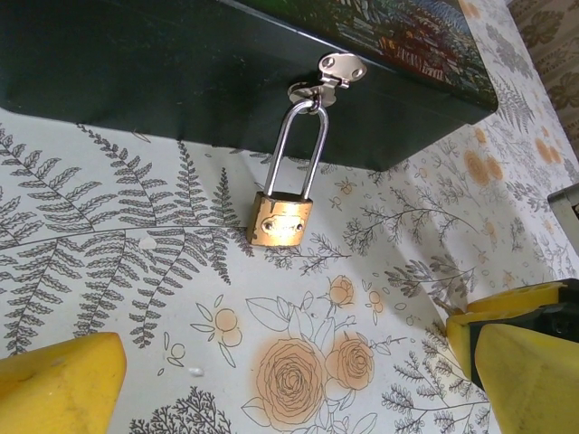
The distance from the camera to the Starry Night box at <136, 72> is 13.0 cm.
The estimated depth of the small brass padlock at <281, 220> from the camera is 17.1 cm.
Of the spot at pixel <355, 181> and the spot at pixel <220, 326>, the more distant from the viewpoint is the spot at pixel <355, 181>.
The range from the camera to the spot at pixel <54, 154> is 14.4 cm.
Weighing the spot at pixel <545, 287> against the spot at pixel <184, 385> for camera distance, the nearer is the spot at pixel <184, 385>.
